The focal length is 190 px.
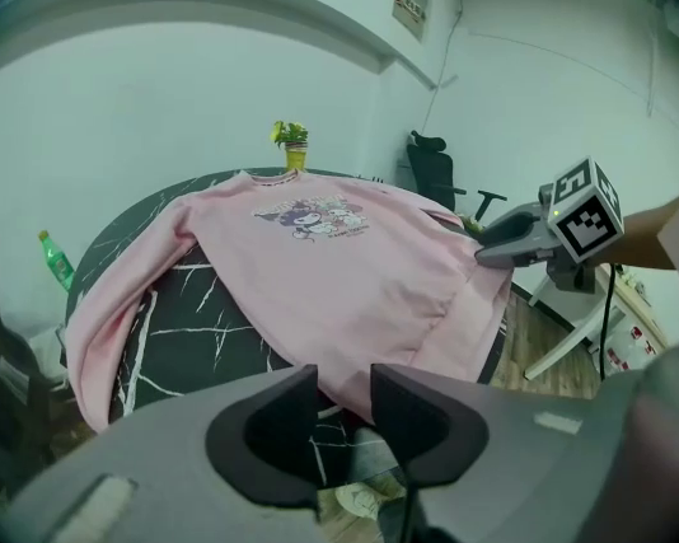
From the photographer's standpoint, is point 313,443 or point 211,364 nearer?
point 313,443

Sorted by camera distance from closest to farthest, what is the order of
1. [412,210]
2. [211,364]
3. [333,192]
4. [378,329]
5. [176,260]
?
[211,364] < [378,329] < [176,260] < [412,210] < [333,192]

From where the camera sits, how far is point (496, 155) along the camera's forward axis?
1.187 meters

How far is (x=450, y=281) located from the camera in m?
0.224

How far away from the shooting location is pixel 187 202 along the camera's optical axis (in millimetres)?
263

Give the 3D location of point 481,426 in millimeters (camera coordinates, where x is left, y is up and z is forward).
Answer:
(-45, -50, 43)

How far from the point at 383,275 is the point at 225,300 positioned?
0.568 feet

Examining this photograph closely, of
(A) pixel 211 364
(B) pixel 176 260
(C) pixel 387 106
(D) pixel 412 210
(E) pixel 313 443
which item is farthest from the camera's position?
(C) pixel 387 106

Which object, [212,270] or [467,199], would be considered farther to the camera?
[467,199]

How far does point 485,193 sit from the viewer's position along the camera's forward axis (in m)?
1.218

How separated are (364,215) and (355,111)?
1.166 metres

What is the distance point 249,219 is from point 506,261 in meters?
0.386

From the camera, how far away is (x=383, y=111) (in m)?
1.120

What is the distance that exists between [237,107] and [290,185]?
616 millimetres

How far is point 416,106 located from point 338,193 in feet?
5.068

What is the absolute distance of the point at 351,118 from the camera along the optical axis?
1060mm

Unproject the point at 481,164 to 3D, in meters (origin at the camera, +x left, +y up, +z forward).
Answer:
(-1.215, 0.920, 1.298)

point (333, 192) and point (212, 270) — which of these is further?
point (333, 192)

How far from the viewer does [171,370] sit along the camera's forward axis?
109 millimetres

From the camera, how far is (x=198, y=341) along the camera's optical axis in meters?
0.134

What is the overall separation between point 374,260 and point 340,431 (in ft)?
0.635

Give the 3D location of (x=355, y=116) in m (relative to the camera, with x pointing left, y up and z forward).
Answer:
(-0.104, 1.032, 1.068)

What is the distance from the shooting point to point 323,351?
0.142 m
